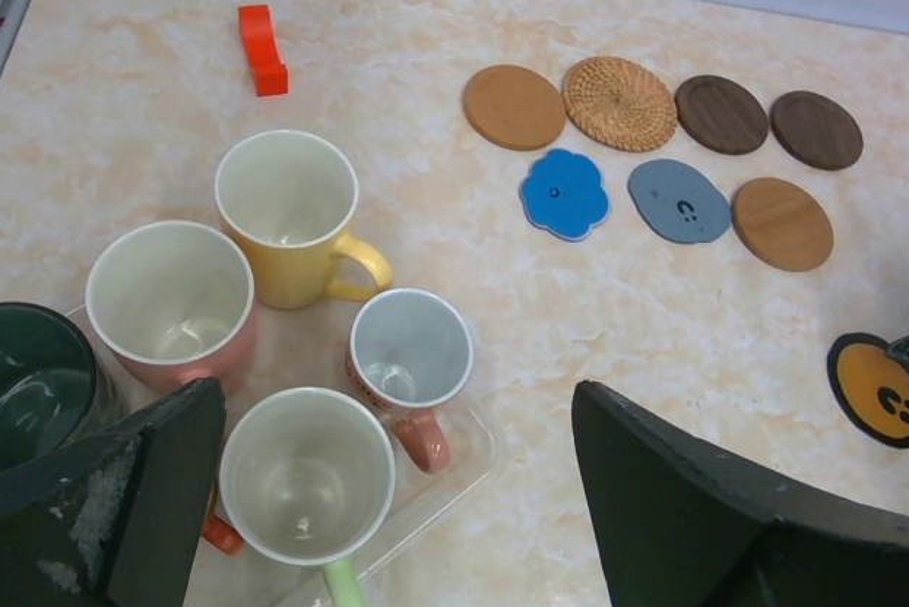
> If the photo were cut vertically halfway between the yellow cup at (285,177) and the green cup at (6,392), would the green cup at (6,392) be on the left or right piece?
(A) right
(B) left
B
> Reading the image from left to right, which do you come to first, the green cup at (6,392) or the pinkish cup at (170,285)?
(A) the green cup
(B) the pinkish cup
A
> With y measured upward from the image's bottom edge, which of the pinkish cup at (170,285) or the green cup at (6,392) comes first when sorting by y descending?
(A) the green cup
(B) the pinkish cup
B
